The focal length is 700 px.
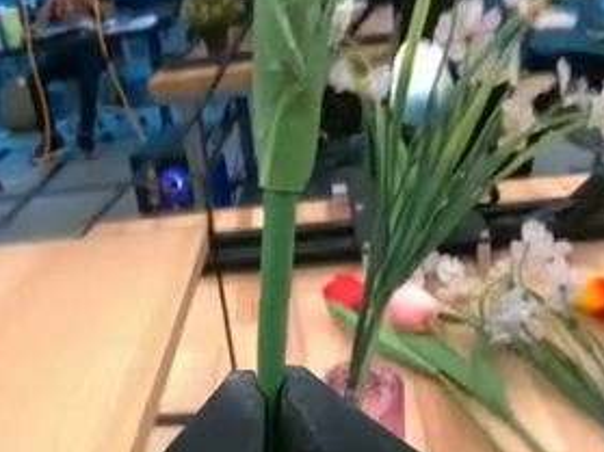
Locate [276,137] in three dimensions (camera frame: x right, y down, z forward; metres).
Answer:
(-0.004, -0.012, 0.095)

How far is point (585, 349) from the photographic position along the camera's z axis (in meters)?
0.522

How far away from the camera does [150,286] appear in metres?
0.358

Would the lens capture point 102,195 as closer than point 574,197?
No

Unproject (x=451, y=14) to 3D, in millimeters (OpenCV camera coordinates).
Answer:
(80, -116, 408)

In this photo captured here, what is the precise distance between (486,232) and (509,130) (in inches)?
12.71

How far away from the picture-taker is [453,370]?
511mm

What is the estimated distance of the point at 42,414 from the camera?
260mm

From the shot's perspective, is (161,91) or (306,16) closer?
(306,16)

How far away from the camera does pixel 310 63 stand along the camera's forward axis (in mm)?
94

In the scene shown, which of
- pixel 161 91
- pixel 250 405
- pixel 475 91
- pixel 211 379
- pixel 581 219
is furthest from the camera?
pixel 161 91

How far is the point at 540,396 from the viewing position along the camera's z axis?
486mm

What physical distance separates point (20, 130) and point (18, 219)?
48.40 inches

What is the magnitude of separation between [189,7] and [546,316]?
1.957m

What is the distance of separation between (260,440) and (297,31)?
51 millimetres

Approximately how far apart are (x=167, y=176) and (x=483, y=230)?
2.058 meters

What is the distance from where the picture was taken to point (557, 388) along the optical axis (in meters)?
0.494

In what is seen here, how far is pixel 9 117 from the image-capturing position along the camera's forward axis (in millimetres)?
4359

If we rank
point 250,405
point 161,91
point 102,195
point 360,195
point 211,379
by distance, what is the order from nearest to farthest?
point 250,405 → point 211,379 → point 360,195 → point 161,91 → point 102,195

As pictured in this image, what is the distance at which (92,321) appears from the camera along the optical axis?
1.081ft

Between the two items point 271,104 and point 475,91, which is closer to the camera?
point 271,104

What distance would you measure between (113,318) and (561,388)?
1.037ft

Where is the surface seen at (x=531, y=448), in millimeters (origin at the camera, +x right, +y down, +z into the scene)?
(138, 136, 438)
